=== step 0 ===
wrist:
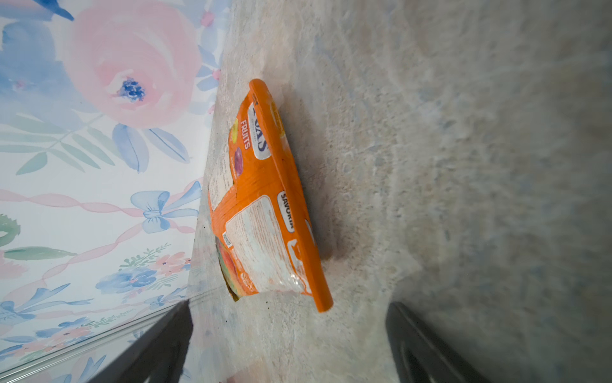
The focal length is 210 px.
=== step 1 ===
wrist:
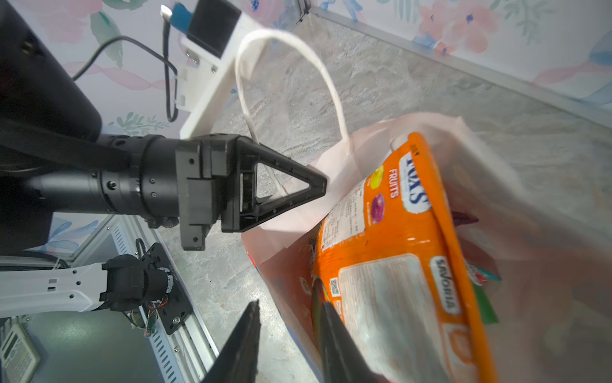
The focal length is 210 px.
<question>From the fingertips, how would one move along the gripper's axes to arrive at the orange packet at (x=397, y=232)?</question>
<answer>Right by 6.0 cm; up by 1.6 cm; forward by 3.3 cm</answer>
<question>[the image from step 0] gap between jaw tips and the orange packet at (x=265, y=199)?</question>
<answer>5.9 cm</answer>
